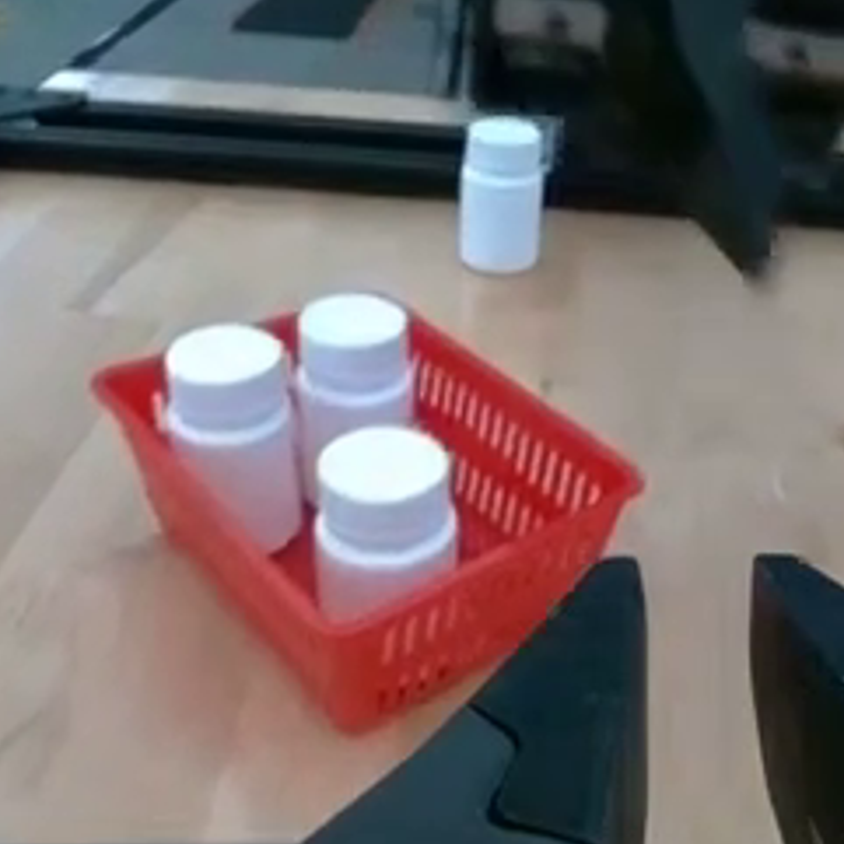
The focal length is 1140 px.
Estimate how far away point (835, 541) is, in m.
0.417
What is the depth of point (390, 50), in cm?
325.9
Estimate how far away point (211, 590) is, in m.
0.373
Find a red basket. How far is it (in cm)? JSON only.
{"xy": [548, 485], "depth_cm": 37.7}
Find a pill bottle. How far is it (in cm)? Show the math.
Pixel: (383, 467)
Edges: (386, 429), (386, 604)
Span in the image = 604 − 429 = 175 px
Actual span ≈ 4.9 cm
Depth = focal length × actual span ÷ span in the image = 1140 × 4.9 ÷ 175 = 31.9 cm
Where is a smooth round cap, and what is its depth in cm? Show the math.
Pixel: (351, 327)
Edges: (299, 343), (407, 343)
Span in the image = 407 − 299 = 108 px
Actual span ≈ 3.5 cm
Depth = focal length × actual span ÷ span in the image = 1140 × 3.5 ÷ 108 = 36.9 cm
